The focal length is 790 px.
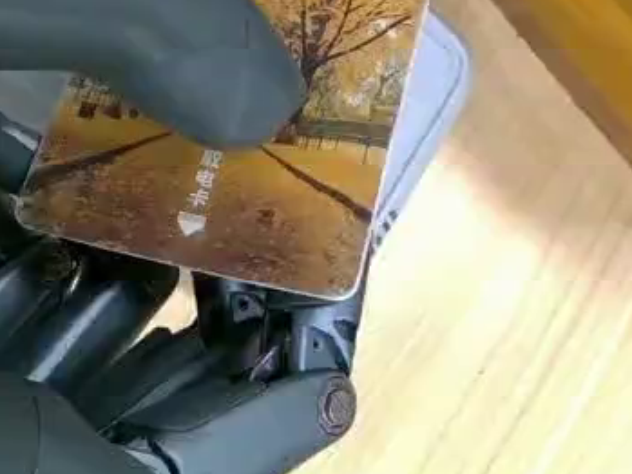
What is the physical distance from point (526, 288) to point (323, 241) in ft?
0.532

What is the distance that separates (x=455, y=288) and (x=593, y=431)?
0.241ft

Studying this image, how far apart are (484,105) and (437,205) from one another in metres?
0.039

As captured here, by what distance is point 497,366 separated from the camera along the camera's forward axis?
259mm

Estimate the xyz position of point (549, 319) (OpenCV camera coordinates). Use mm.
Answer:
(79, 28, 269)

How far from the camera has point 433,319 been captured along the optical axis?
0.251 metres

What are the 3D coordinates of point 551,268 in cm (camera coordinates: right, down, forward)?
(8.0, 1.1, 27.1)

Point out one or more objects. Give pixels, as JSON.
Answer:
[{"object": "card", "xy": [337, 69]}]

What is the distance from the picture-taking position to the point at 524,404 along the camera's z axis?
0.263 metres

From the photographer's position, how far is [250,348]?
0.421 ft

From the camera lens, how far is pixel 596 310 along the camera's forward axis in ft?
0.911

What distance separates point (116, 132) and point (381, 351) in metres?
0.138

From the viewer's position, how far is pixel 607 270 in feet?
0.920

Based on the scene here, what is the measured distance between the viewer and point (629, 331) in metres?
0.283

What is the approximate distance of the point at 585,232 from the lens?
277mm
